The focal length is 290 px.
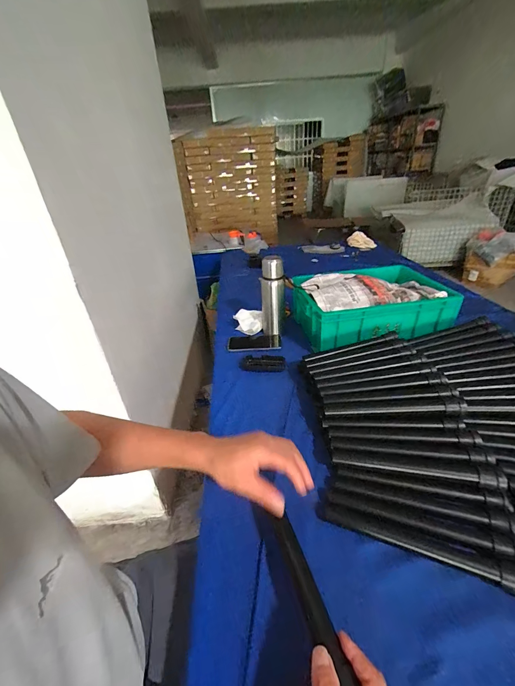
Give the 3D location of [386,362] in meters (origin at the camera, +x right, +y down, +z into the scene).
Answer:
(0.284, 0.044, 0.647)

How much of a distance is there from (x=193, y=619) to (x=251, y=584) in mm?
81

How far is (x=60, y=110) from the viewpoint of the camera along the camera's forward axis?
0.922 feet

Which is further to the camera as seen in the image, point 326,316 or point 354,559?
point 326,316

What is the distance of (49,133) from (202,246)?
1.570 metres

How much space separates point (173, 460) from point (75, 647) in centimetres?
18.4

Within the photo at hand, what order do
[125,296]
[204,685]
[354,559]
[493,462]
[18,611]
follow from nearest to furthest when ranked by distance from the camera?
[18,611], [204,685], [354,559], [493,462], [125,296]

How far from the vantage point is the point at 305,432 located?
600mm

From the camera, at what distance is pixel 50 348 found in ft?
2.320

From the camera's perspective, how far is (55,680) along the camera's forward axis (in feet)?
0.746

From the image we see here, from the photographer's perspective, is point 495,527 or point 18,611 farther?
point 495,527

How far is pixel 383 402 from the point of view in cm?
55.7

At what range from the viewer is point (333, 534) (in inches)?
16.67

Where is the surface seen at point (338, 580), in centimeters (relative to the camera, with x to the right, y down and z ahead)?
(10.5, 30.9, 38.1)

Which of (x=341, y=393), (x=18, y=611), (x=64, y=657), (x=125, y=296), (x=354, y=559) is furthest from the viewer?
(x=125, y=296)

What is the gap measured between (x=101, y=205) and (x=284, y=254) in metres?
1.204

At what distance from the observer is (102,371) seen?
0.779 meters

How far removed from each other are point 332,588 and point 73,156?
0.632 meters

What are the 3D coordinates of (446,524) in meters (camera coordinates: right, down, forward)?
(0.268, 0.257, 0.416)

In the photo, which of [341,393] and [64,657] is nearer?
[64,657]

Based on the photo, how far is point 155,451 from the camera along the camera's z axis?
40.2cm

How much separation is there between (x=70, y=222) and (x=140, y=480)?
876mm

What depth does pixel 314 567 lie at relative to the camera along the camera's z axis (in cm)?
39.2
